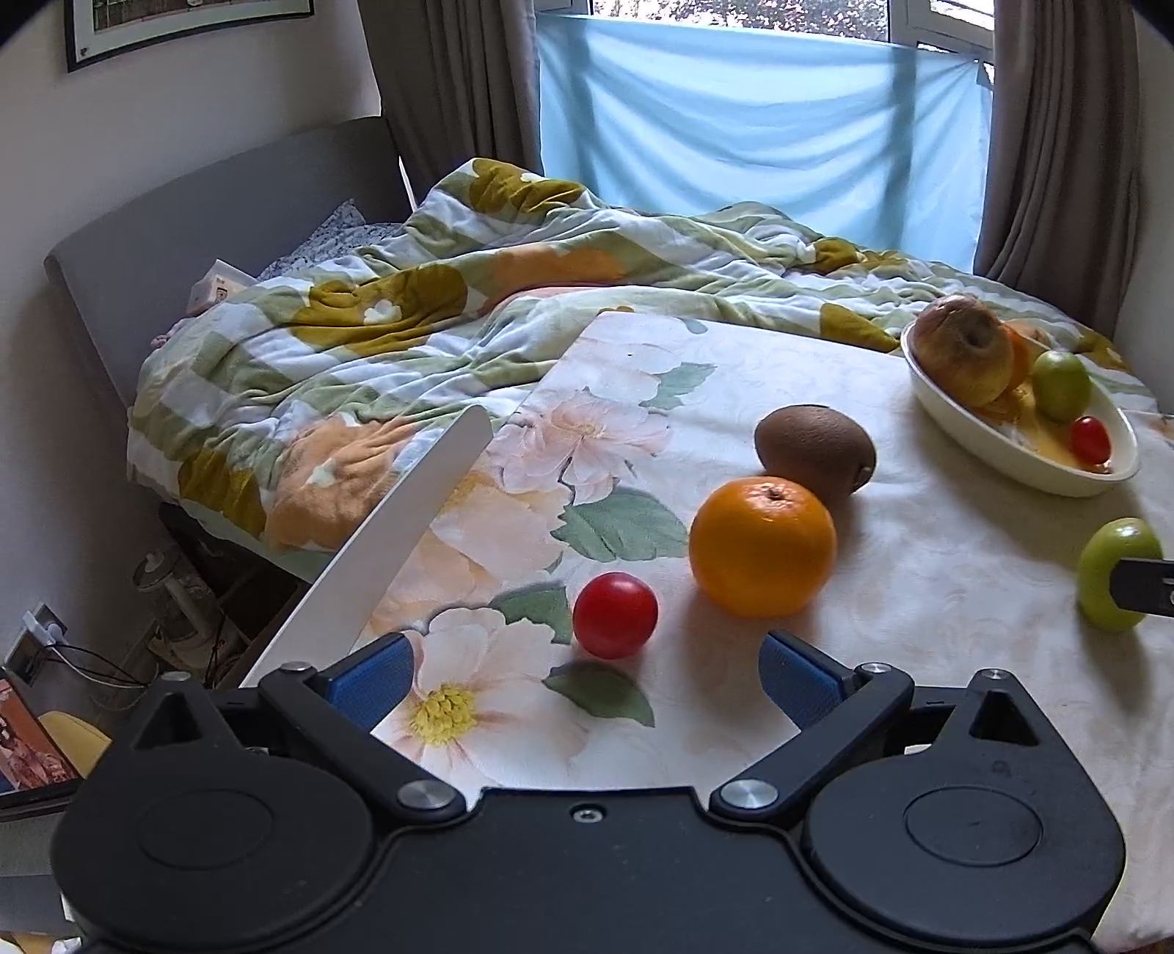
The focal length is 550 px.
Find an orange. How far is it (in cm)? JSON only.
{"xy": [764, 534], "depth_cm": 18.4}
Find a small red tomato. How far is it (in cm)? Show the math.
Pixel: (613, 617)
Opposite edges: (594, 655), (634, 576)
Span in pixels = sqrt((634 - 594)**2 + (655 - 576)**2) = 89 px
Real span ~ 3.2 cm
Depth = focal length * real span / span in pixels = 550 * 3.2 / 89 = 19.8 cm
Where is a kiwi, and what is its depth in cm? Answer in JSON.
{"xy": [813, 445], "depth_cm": 23.2}
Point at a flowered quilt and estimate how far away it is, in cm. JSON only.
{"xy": [283, 412], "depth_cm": 70.7}
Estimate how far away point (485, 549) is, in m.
0.246
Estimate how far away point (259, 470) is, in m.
0.664
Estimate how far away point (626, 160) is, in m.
1.352
